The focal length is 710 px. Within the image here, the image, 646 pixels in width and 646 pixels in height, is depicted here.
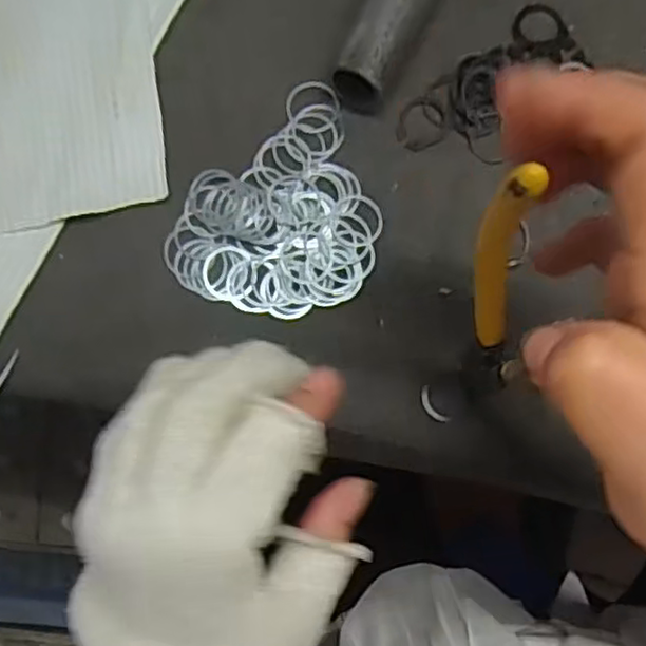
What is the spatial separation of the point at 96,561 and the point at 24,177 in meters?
0.176

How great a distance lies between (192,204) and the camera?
1.080 ft

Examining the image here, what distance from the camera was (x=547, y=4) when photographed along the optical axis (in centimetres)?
35.3

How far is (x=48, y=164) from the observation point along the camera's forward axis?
331mm

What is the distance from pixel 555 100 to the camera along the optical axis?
0.616 feet

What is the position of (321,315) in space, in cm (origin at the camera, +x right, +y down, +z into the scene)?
(-0.1, 0.0, 31.7)

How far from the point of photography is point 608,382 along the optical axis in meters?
0.162

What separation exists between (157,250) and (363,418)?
115 mm

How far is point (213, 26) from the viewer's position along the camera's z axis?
0.348m

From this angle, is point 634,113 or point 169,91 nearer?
point 634,113

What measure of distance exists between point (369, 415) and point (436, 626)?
127mm

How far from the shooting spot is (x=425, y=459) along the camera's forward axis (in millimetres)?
303

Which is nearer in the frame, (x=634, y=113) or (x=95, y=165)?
(x=634, y=113)

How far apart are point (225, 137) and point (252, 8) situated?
0.058 m

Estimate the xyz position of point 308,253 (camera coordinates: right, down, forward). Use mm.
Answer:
(-6, -25, 323)

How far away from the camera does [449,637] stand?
0.331 metres

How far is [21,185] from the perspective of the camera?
1.078 feet

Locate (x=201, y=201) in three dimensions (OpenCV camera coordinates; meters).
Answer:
(-0.053, -0.047, 0.330)

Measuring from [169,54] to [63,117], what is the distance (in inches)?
2.08
